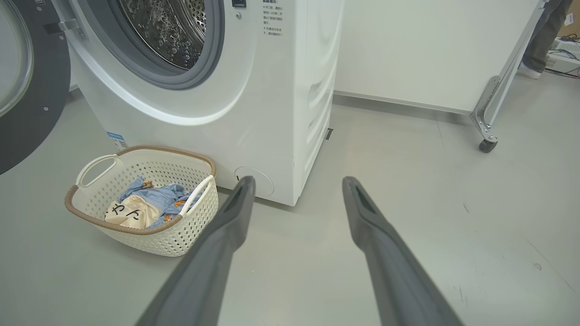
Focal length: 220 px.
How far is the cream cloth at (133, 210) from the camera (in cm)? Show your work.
Physical size ≈ 11.5 cm
Edge pixels: (110, 206), (159, 216)
Size in the image = √((159 − 110)² + (216 − 206)²) = 50 px
Distance = focal length × physical size ÷ size in the image = 220 × 11.5 ÷ 50 = 50.6 cm
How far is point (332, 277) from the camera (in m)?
0.484
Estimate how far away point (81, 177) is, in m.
0.498
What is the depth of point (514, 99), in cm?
119.3
